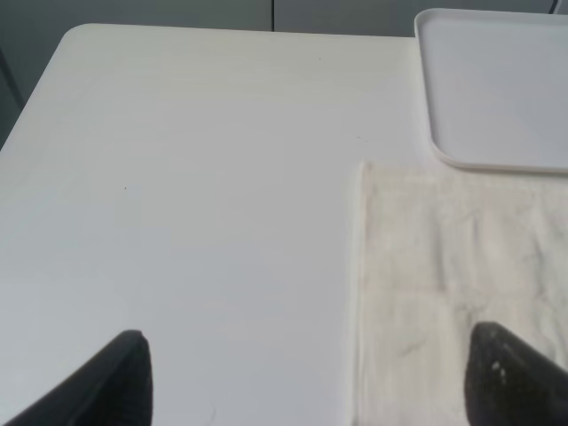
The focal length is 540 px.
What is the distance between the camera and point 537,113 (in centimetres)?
58.4

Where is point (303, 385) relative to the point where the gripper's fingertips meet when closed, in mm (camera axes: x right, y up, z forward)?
(7, -92, 264)

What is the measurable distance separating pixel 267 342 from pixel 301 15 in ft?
1.73

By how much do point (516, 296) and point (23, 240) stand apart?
408 mm

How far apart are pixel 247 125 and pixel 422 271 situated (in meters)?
0.23

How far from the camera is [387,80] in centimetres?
61.2

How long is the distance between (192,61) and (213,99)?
0.07 m

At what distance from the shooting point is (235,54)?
0.63 m

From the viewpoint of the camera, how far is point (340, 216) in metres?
0.49

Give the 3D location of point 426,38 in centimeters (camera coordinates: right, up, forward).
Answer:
(16.8, 21.7, 66.4)

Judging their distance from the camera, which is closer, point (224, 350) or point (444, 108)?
point (224, 350)

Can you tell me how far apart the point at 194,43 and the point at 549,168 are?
1.354 ft

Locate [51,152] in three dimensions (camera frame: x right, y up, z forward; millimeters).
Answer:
(-227, 61, 522)

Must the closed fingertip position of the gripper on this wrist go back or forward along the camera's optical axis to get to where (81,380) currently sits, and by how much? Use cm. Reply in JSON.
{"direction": "back", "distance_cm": 2.7}

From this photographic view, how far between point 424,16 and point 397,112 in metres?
0.18

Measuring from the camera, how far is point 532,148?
54.9 cm

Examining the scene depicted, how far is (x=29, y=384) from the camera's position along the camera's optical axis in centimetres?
38.1

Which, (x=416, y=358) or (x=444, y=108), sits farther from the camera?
(x=444, y=108)

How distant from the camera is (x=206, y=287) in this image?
1.428 feet

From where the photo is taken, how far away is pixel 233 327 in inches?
16.31

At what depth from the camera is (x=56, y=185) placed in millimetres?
495

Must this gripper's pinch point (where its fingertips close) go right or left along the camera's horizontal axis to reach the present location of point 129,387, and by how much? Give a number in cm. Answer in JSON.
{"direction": "left", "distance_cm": 3.5}

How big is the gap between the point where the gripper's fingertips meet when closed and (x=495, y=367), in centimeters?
4.1

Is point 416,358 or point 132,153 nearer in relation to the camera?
point 416,358

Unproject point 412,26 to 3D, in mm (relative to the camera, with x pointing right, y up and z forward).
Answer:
(176, 271, 776)
